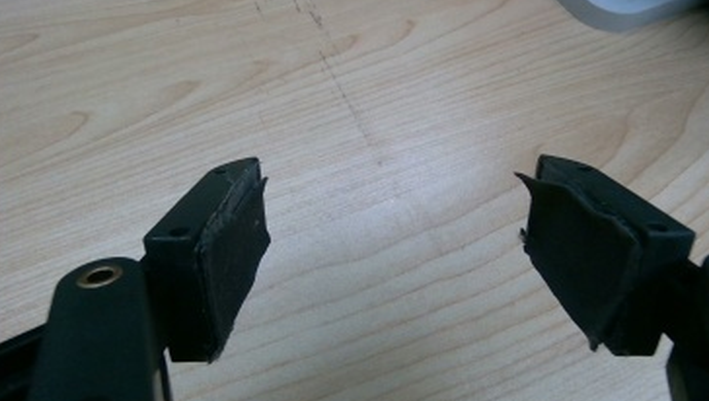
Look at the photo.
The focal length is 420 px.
Query: What's the distance from my viewpoint to the spot at pixel (376, 271)? Give it in cm. Format: JSON
Result: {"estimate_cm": 16.1}
Query: Find how much deeper the spot at pixel (63, 65) is than the spot at pixel (86, 166) in this image. Give it in cm. Format: JSON
Result: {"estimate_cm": 2.8}
Query: From where the camera stands, is the spot at pixel (610, 296) or the spot at pixel (328, 154) closer? Format: JSON
Result: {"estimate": "spot at pixel (610, 296)"}
Query: The spot at pixel (612, 217) or the spot at pixel (55, 90), farther from camera? Format: JSON
Result: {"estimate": "spot at pixel (55, 90)"}
